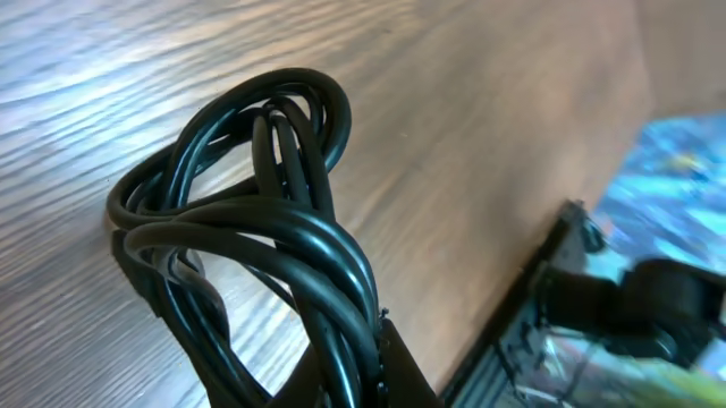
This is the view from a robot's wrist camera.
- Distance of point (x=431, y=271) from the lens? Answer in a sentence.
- Measured from the camera, point (x=431, y=271) is 345 mm away.
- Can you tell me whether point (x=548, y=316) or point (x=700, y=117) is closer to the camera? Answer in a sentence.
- Looking at point (x=548, y=316) and point (x=700, y=117), what sits nearer the lens is point (x=548, y=316).
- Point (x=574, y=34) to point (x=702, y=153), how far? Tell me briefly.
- Straight-line distance, point (x=574, y=34) to point (x=702, y=153): 446 mm.
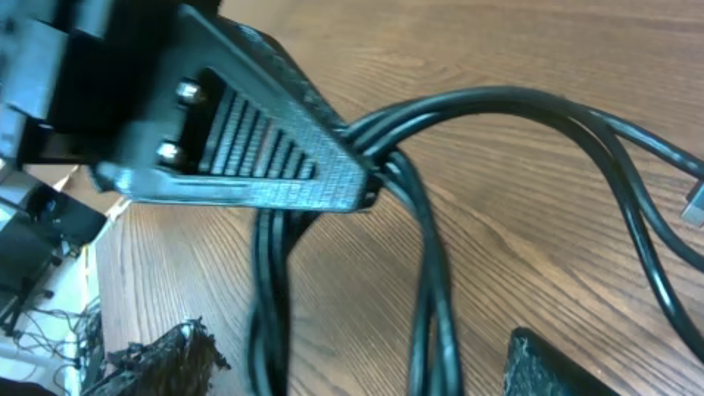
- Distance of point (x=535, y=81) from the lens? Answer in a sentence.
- Measured from the camera, point (x=535, y=81) is 420 mm away.
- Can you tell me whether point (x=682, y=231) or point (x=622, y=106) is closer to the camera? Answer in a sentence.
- Looking at point (x=682, y=231) and point (x=622, y=106), what sits nearer the lens is point (x=682, y=231).
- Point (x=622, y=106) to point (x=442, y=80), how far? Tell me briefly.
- Straight-line distance, point (x=622, y=106) to point (x=442, y=80): 196 mm.
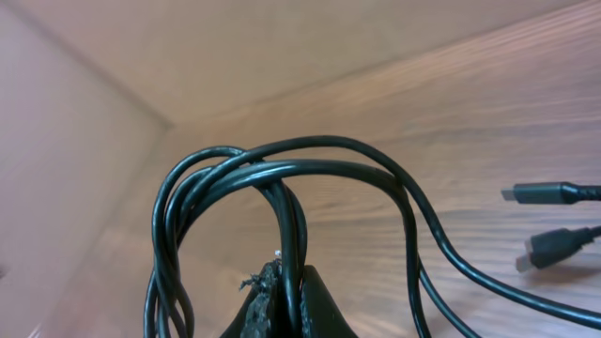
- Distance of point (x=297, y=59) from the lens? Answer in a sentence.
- Measured from the camera, point (x=297, y=59) is 566 mm away.
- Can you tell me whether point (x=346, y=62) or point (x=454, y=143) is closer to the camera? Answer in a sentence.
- Looking at point (x=346, y=62) and point (x=454, y=143), what sits nearer the lens is point (x=454, y=143).
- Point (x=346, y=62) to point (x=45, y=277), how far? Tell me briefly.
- Straight-line distance, point (x=346, y=62) to point (x=45, y=277): 966 mm.
